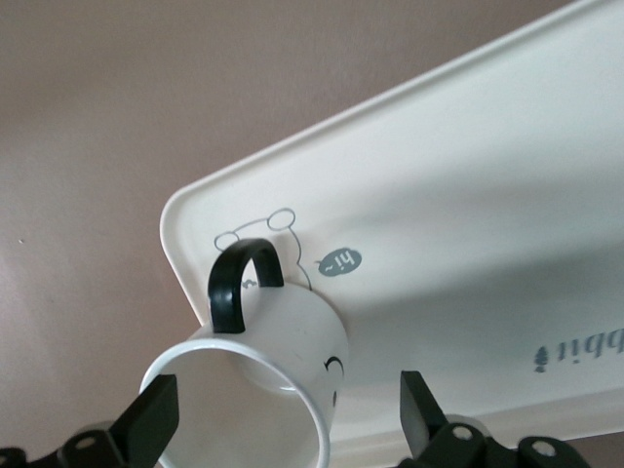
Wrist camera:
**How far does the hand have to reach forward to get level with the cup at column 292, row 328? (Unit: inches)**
1.0 inches along the approach axis.

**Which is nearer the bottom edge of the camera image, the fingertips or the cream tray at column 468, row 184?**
The fingertips are nearer the bottom of the camera image than the cream tray at column 468, row 184.

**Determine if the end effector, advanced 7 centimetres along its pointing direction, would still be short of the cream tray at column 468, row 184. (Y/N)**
N

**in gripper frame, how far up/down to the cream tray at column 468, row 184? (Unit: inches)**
The up/down move of the end effector in its own frame that lines it up with the cream tray at column 468, row 184 is 3.4 inches up.

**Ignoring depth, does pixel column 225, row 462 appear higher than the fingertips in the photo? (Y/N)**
N.

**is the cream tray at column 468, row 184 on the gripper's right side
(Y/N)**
Y

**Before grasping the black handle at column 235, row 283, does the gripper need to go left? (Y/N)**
Y

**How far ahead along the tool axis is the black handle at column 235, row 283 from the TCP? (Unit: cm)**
1.2 centimetres more.

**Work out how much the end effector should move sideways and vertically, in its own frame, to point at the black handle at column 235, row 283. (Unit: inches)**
The gripper should go 1.0 inches to the left and 1.6 inches up.

